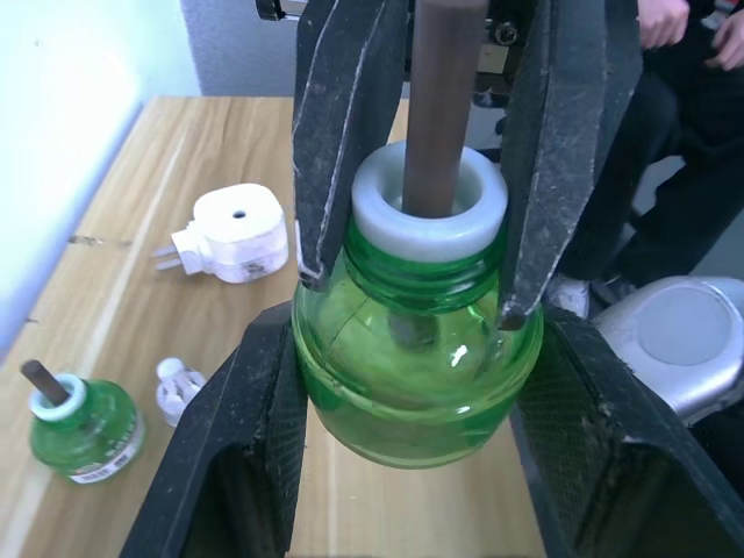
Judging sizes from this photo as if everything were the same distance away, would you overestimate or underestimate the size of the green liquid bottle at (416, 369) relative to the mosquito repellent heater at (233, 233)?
overestimate
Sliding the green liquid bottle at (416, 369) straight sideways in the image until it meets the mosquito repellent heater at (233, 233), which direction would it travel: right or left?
left
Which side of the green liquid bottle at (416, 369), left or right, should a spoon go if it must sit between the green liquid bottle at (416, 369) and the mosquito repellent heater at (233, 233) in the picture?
left
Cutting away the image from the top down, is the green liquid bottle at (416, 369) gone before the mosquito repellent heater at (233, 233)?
no
